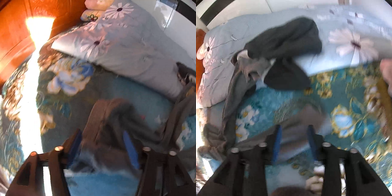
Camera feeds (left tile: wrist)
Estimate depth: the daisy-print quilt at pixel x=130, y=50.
34.6 centimetres
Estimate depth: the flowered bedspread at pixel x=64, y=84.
31.8 centimetres
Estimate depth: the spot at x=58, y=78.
33.1 centimetres
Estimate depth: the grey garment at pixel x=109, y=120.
22.6 centimetres
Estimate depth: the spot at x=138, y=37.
41.5 centimetres
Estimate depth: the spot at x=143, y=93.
32.4 centimetres
